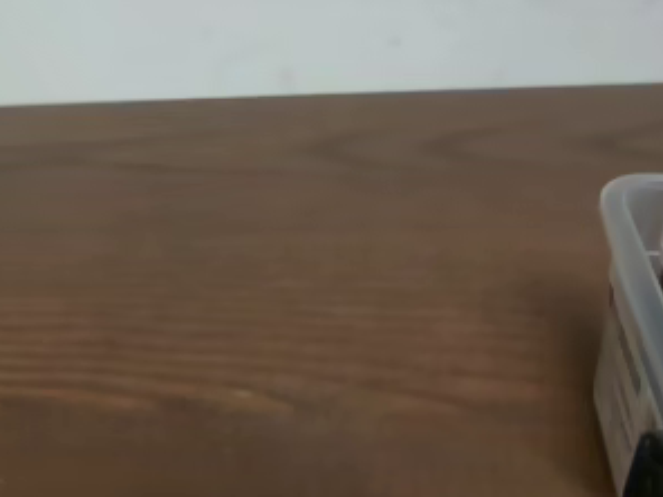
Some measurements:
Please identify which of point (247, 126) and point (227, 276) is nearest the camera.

point (227, 276)

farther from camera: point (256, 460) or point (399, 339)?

point (399, 339)

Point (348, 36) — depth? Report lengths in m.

about 0.577 metres

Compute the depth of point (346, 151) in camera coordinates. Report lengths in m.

about 0.522 metres

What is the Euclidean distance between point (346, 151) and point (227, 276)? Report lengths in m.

about 0.161 metres

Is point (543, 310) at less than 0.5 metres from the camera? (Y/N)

Y

